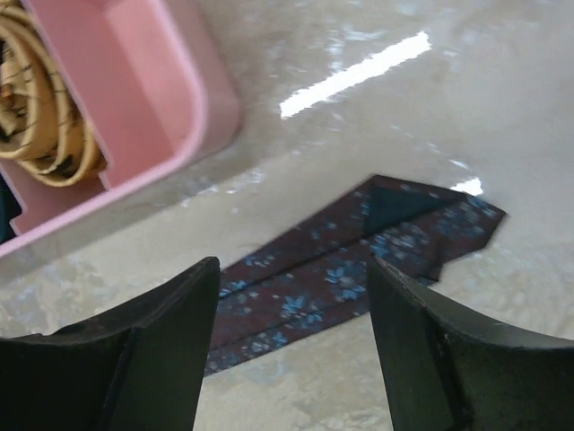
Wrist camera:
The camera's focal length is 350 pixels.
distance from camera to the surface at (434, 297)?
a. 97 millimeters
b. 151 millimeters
a.
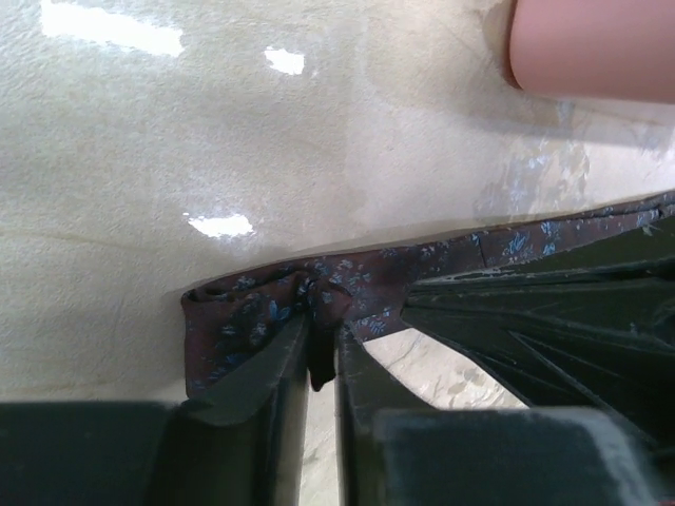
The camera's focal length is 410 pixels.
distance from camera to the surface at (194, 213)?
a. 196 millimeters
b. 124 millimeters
b.
